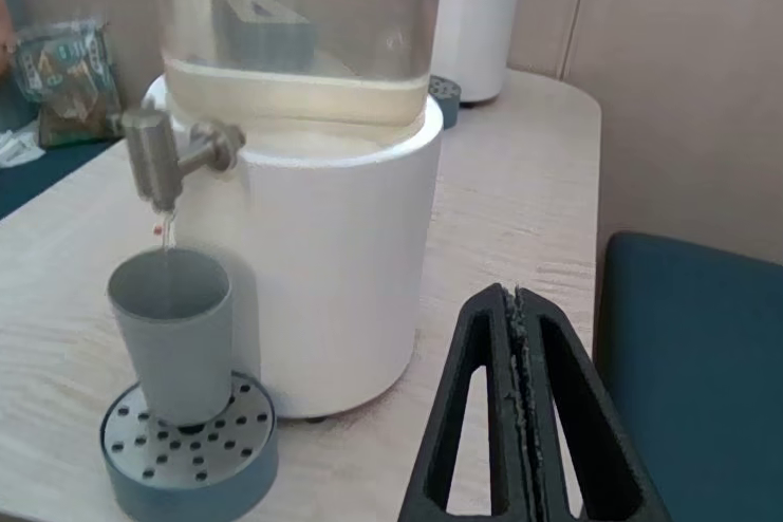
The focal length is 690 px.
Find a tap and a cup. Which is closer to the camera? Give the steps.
Tap: pixel (160, 165), depth ~ 39.4 cm
Cup: pixel (169, 289), depth ~ 47.8 cm
Comparison: 39.4 < 47.8
Answer: tap
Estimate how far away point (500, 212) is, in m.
0.904
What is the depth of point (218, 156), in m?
0.422
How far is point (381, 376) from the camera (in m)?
0.581
